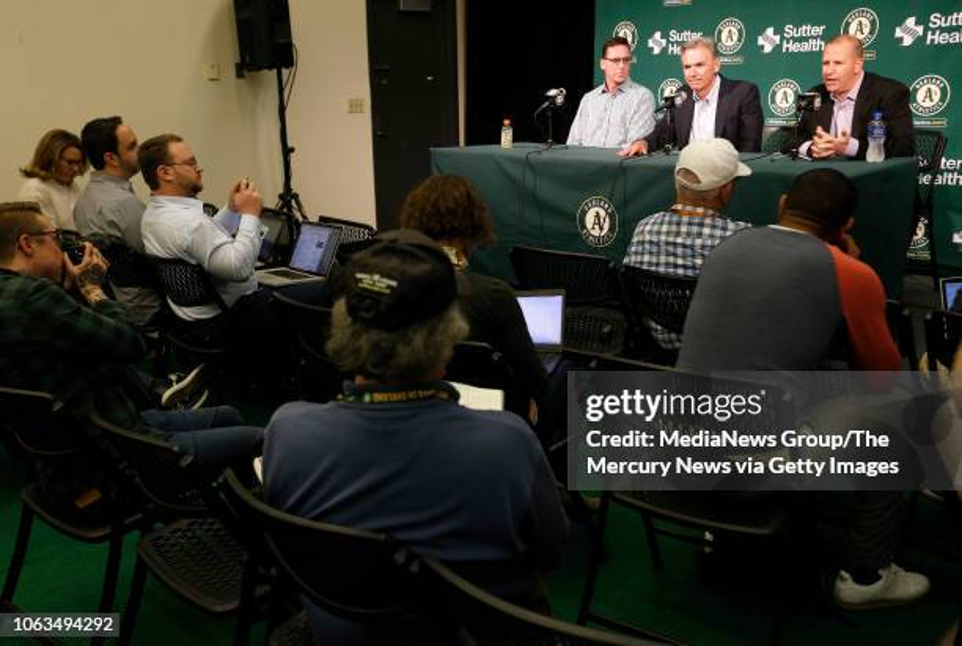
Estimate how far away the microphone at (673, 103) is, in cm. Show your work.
Edge pixels: (655, 111), (687, 94)
True span across the view ≈ 22.1 cm
Span in the image = √((687 - 655)² + (111 - 94)²) = 36 px
Focal length ≈ 810 px
Depth = focal length · true span / span in the image = 810 · 22.1 / 36 = 497.2 cm
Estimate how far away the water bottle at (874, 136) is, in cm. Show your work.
Edge pixels: (876, 110), (875, 162)
True span across the view ≈ 22.9 cm
Span in the image = √((876 - 875)² + (162 - 110)²) = 52 px
Depth = focal length · true span / span in the image = 810 · 22.9 / 52 = 356.7 cm
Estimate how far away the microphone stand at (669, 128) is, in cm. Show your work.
Edge pixels: (669, 96), (668, 154)
True span across the view ≈ 35.8 cm
Span in the image = √((669 - 668)² + (154 - 96)²) = 58 px
Depth = focal length · true span / span in the image = 810 · 35.8 / 58 = 500.0 cm
